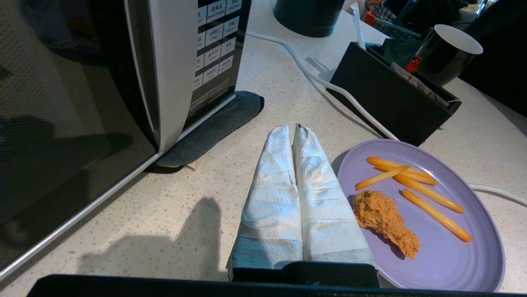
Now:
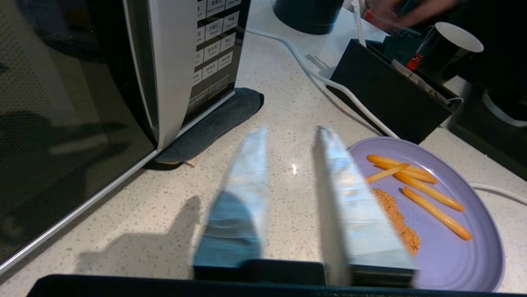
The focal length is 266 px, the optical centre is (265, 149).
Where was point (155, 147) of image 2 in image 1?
[157, 151]
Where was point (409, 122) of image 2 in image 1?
[409, 124]
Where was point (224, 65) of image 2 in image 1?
[225, 69]
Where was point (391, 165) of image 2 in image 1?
[391, 167]
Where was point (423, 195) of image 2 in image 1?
[422, 197]
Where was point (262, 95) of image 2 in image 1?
[262, 98]
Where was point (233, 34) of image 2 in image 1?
[233, 39]
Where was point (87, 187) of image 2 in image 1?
[90, 190]
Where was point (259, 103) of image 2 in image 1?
[259, 106]
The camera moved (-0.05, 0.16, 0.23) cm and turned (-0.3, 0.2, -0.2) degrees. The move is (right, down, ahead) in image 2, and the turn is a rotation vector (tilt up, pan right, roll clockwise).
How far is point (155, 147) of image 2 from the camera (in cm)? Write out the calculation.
Same point in image 1: (157, 151)
Lens distortion: small
With the camera's turn undone = (157, 151) rotated by (0.3, -0.2, 0.2) degrees = (156, 149)
Disparity in y = 149 - 147 = 2 px, too small to triangulate
Estimated depth: about 25.1 cm
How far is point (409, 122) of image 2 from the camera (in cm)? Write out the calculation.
Same point in image 1: (409, 124)
Lens distortion: small
With the camera's turn undone = (409, 124) rotated by (0.3, -0.2, 0.2) degrees = (408, 123)
Disparity in x = 408 - 409 = -1 px, too small to triangulate
Estimated depth: about 37.6 cm
